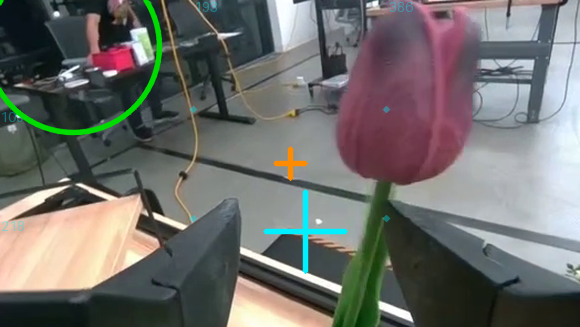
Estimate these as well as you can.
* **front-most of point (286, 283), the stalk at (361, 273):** the stalk at (361, 273)
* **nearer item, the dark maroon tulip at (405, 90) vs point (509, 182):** the dark maroon tulip at (405, 90)
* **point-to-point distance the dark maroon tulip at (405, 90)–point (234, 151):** 9.0 feet
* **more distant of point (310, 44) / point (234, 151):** point (310, 44)
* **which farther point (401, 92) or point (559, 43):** point (559, 43)
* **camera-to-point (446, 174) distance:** 7.0 feet
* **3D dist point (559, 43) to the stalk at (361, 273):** 16.5 feet
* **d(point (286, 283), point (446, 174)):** 6.4 feet
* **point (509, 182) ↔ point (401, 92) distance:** 7.3 feet
